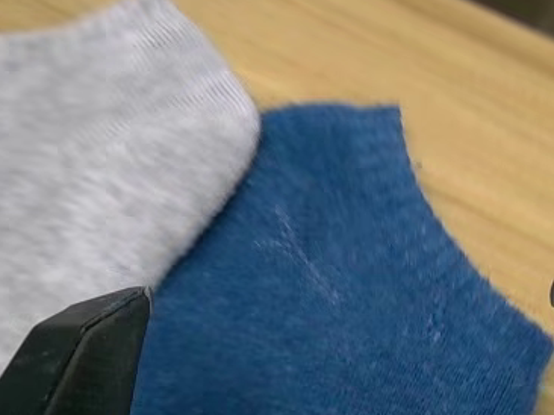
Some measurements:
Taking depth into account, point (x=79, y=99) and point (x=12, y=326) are 6.6 centimeters apart.
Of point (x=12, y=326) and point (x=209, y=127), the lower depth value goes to point (x=12, y=326).
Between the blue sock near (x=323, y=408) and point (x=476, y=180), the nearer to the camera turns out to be the blue sock near (x=323, y=408).
